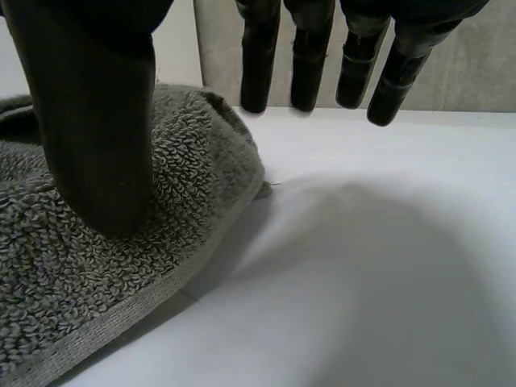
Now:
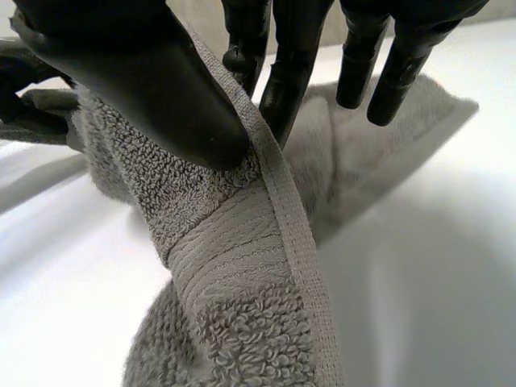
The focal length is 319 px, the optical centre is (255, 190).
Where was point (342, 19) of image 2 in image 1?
[446, 77]
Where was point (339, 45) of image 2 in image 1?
[435, 111]
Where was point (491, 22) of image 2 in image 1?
out of view
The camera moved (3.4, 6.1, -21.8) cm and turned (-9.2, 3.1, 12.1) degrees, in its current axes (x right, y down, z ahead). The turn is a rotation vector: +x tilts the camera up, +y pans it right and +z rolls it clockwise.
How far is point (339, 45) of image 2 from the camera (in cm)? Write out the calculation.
Match in image 1: (435, 111)
Lens distortion: small
Without the rotation = (435, 111) rotated by (9.2, -3.1, -12.1) degrees = (397, 21)
Shift in x = 397 - 339 = 58 px
Pixels from centre = 397 - 255 = 142 px
Depth = (focal length × move right - pixels from centre × move ahead) / shift = (319 × 3.4 - 142 × (-21.8)) / 58 = (1084.6 - (-3095.6)) / 58 = 4180.2 / 58 = 72.1 cm
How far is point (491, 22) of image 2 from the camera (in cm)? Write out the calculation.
Match in image 1: out of view, so can't triangulate
Depth ≈ 55.3 cm
